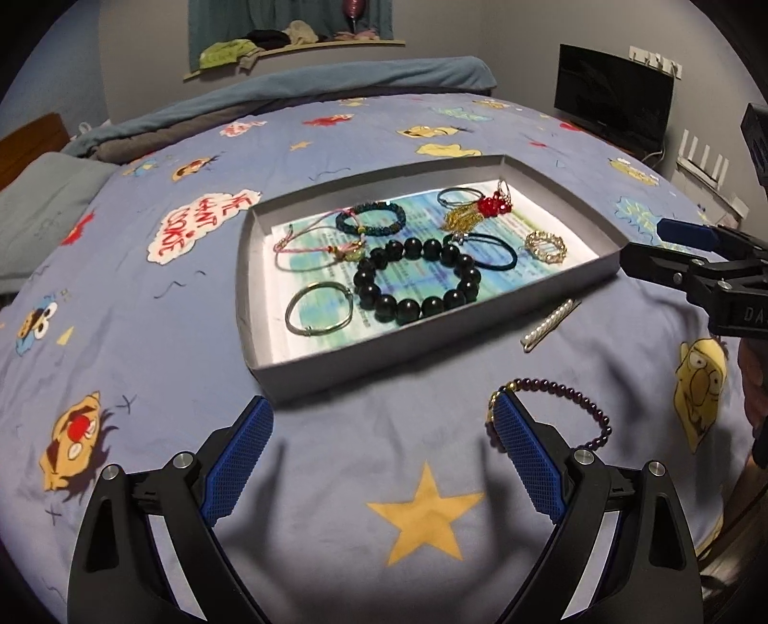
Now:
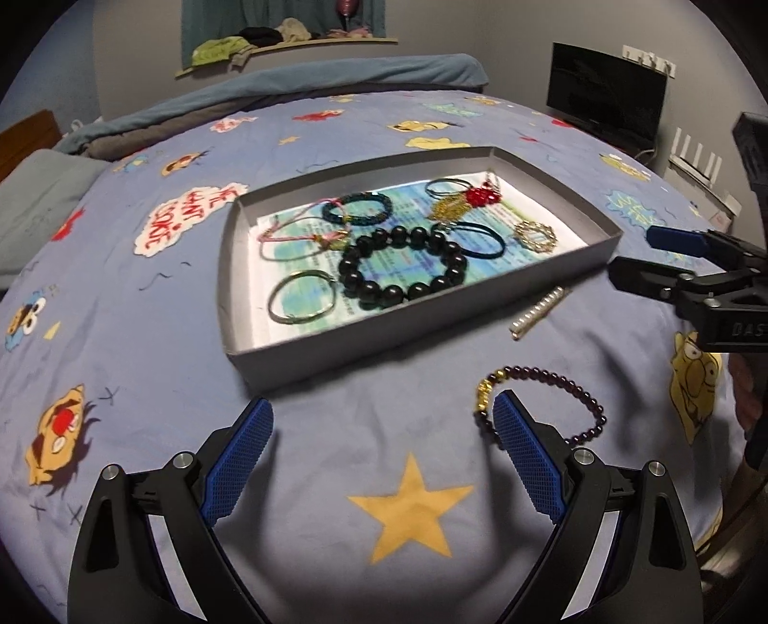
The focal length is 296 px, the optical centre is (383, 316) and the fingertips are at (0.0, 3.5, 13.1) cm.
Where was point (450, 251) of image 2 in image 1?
[464, 264]
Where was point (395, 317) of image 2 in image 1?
[411, 332]
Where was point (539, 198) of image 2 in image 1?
[549, 207]
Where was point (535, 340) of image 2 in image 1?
[544, 351]
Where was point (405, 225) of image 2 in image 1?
[418, 236]
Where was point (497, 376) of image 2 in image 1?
[508, 388]
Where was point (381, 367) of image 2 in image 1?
[397, 379]
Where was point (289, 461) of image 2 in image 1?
[310, 469]
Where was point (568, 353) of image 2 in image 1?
[575, 364]
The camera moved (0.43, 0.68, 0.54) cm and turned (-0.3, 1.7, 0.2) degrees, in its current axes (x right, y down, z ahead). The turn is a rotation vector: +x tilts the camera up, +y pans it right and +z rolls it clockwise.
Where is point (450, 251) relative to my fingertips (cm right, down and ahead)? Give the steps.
Match in image 1: (464, 264)
Lens distortion: small
Without the rotation = (464, 264) rotated by (0.3, -1.7, -0.2) degrees = (455, 263)
Parallax in y = 263 − 251 = 12 px
Pixels from centre = 263 − 316 = -53 px
Depth = (focal length × move down − pixels from centre × move ahead) / parallax = (296 × 0.68 − (-53) × 0.54) / 12 = (201.28 − (-28.62)) / 12 = 229.9 / 12 = 19.2 cm
Right of the camera ≈ 4.5 cm
Down from the camera ≈ -4.4 cm
From the fingertips = (right, down, depth) − fingertips = (4.5, -4.4, 19.2) − (0.0, 3.5, 13.1) = (4.5, -7.9, 6.1) cm
Between the fingers? no
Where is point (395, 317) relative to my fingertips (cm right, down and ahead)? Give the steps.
Match in image 1: (411, 332)
Lens distortion: small
Without the rotation = (411, 332) rotated by (0.3, -1.7, -0.2) degrees = (402, 330)
Parallax in y = 330 − 317 = 13 px
Pixels from centre = 330 − 316 = 14 px
Depth = (focal length × move down − pixels from centre × move ahead) / parallax = (296 × 0.68 − 14 × 0.54) / 13 = (201.28 − 7.56) / 13 = 193.72 / 13 = 14.9 cm
Right of the camera = (x − centre x) × depth / focal length = (395 − 383) × 14.9 / 296 = 0.6 cm
Down from the camera = (y − centre y) × depth / focal length = (317 − 316) × 14.9 / 296 = 0.1 cm
From the fingertips = (right, down, depth) − fingertips = (0.6, 0.1, 14.9) − (0.0, 3.5, 13.1) = (0.6, -3.4, 1.8) cm
Between the fingers? no
